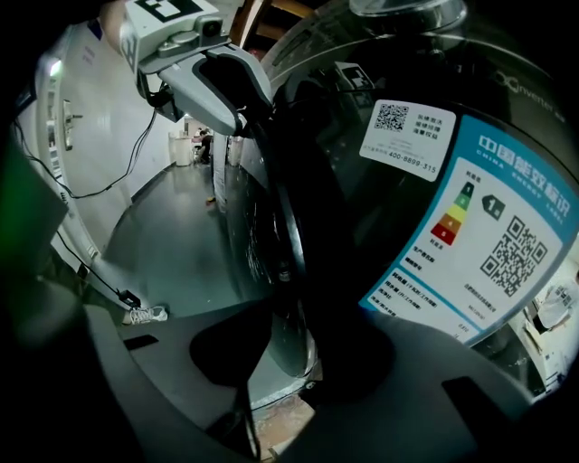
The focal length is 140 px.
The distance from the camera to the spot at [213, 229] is 101.9 centimeters.
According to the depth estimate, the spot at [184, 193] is 142.3 centimeters from the camera.
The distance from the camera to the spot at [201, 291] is 59.9 centimeters.
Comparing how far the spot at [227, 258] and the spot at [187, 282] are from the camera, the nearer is the spot at [187, 282].
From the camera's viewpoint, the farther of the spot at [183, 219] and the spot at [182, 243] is the spot at [183, 219].
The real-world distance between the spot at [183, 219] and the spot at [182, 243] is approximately 35.3 centimeters.
